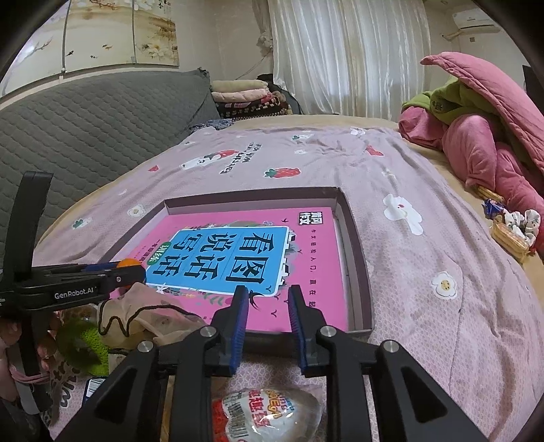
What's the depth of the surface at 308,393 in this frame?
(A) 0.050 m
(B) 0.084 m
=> B
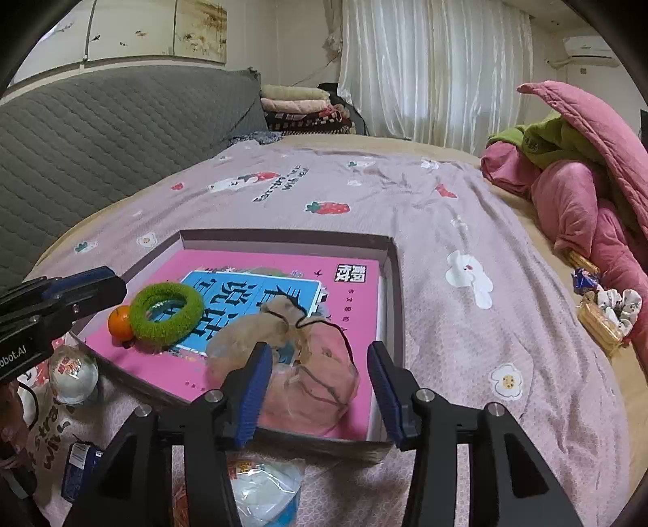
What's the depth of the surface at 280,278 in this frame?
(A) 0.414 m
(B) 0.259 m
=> B
